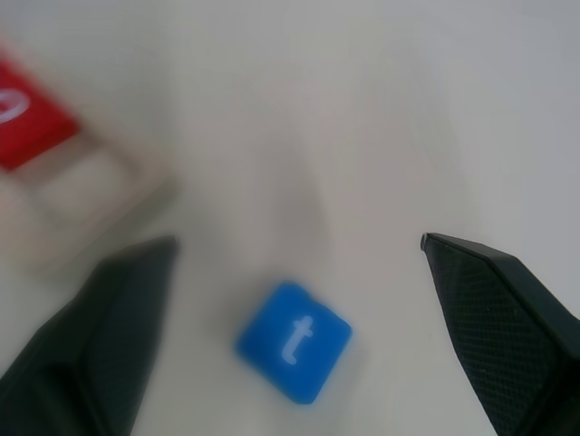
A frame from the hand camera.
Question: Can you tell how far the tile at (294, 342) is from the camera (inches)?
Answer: 5.1 inches

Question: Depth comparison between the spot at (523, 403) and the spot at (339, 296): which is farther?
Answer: the spot at (339, 296)

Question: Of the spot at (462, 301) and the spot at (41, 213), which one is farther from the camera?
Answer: the spot at (41, 213)

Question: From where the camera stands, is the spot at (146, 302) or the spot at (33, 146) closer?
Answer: the spot at (146, 302)

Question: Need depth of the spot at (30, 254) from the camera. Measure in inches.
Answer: 4.9 inches

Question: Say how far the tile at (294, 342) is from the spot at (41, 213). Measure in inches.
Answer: 4.2 inches

